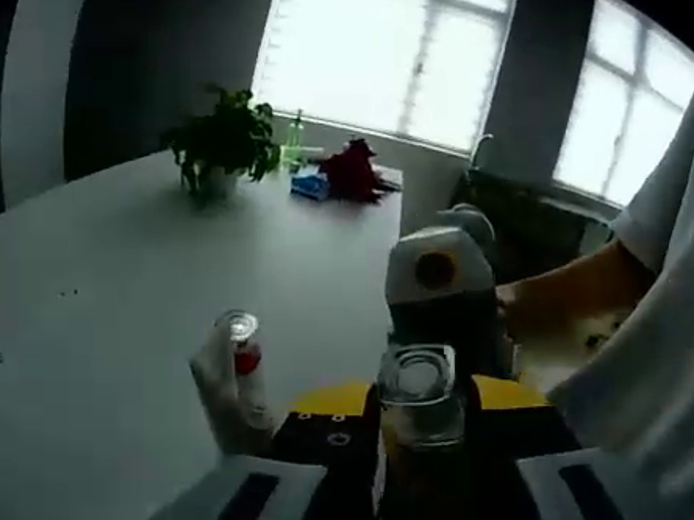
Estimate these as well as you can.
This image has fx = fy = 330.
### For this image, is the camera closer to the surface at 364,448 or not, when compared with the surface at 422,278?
Yep

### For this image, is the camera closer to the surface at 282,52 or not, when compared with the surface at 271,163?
Nope

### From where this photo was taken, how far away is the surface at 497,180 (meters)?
Approx. 2.16 metres

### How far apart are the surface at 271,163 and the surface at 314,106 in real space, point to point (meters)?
Approx. 1.48 metres

